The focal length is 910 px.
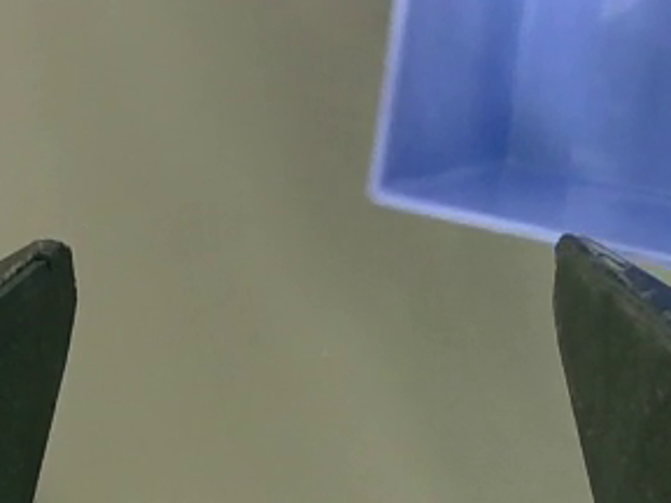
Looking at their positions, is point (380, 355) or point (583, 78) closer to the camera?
point (583, 78)

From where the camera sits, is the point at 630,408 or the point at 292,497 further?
the point at 292,497

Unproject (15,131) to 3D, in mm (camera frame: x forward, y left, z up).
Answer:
(309, 111, 42)

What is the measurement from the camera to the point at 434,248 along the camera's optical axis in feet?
0.814

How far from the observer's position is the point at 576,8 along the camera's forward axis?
0.221 meters

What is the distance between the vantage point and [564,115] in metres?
0.227

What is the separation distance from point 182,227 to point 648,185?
0.138 meters

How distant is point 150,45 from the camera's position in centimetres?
27.8

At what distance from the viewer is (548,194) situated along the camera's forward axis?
0.223m

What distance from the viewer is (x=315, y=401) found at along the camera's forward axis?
27.2 centimetres

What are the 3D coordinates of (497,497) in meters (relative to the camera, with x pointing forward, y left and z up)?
(0.252, -0.043, -0.064)

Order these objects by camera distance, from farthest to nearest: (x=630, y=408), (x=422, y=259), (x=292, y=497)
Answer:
(x=292, y=497) → (x=422, y=259) → (x=630, y=408)

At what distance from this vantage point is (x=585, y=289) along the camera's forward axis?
0.131 m

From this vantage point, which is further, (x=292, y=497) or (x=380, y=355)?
(x=292, y=497)

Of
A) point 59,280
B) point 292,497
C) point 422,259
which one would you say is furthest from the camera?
point 292,497

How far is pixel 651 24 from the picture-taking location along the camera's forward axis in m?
0.214

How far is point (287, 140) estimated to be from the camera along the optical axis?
262 mm

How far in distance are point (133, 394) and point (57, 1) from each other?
13.2 centimetres

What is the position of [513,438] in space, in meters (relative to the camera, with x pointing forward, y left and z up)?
(0.247, -0.046, -0.048)

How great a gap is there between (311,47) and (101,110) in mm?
79

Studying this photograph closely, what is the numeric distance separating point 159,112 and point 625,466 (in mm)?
200

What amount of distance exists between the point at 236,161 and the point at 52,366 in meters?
0.140

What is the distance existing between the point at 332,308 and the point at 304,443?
0.139 feet
